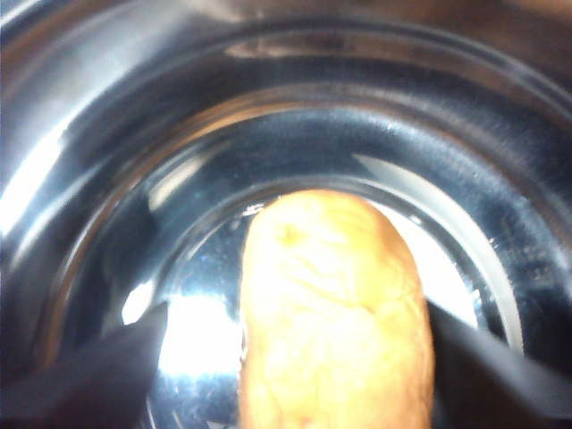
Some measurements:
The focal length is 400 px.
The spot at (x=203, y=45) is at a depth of 10.4 cm.
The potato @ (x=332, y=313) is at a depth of 9.3 cm.
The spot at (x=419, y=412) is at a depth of 8.8 cm.
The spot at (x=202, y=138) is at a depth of 13.6 cm.
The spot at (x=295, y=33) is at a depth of 10.8 cm.
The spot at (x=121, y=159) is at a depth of 12.2 cm.
